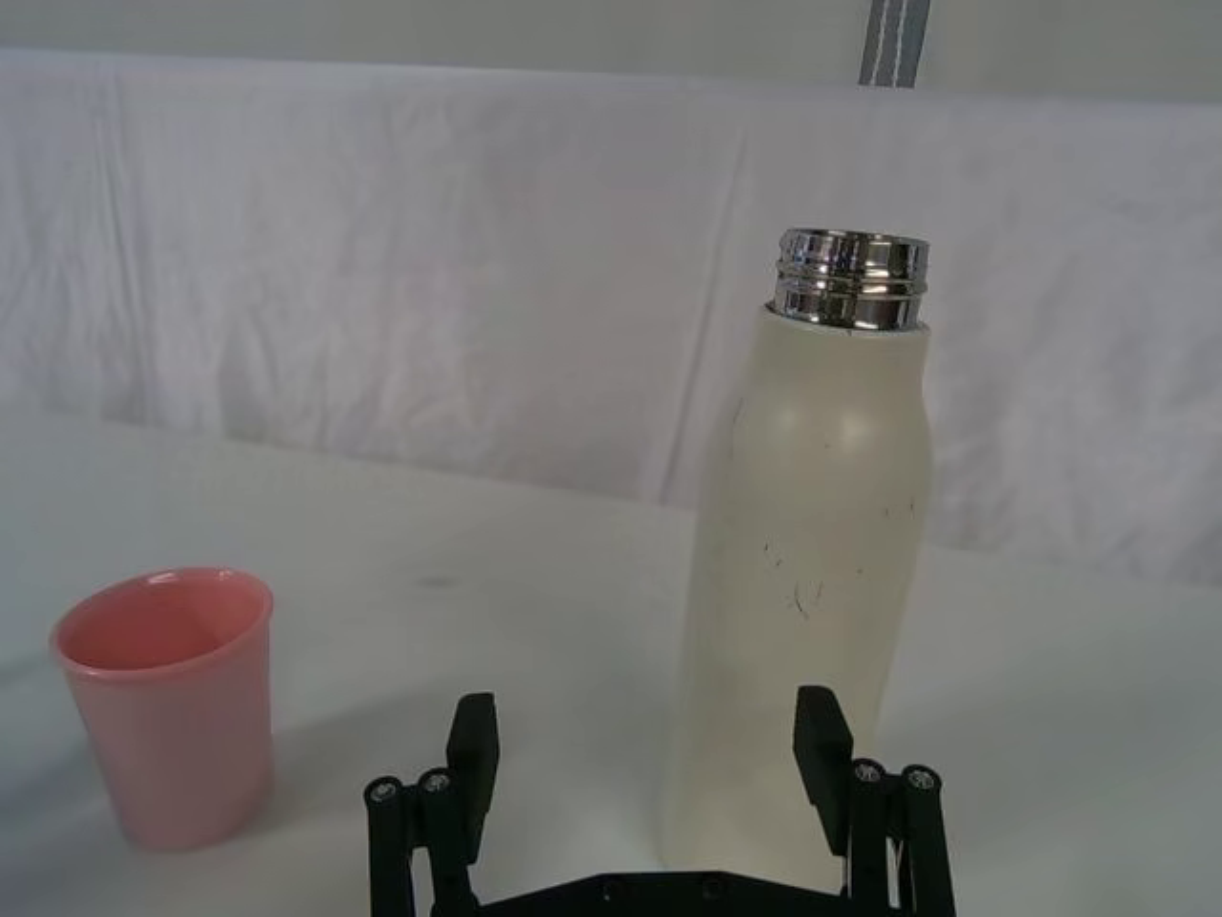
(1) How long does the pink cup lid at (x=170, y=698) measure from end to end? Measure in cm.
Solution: ~9.9 cm
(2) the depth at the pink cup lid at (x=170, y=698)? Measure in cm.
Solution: ~23.8 cm
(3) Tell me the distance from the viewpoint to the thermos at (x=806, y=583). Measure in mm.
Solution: ~205 mm
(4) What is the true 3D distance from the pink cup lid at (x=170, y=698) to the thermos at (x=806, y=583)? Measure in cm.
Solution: ~20.2 cm
